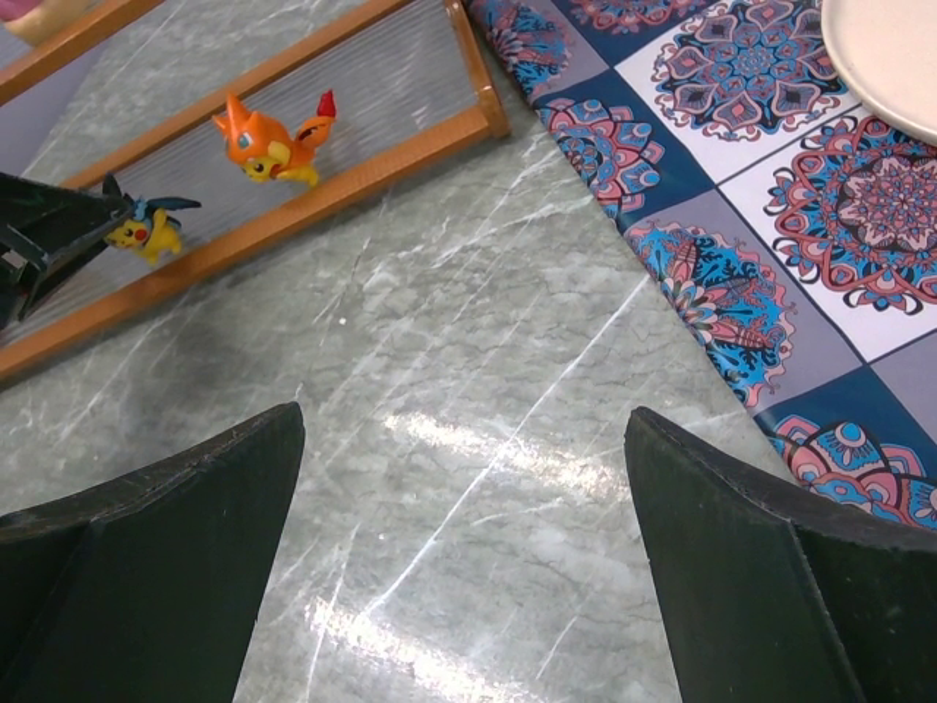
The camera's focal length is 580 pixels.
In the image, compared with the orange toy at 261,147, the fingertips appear lower.
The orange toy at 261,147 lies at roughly 34.7 centimeters from the camera.
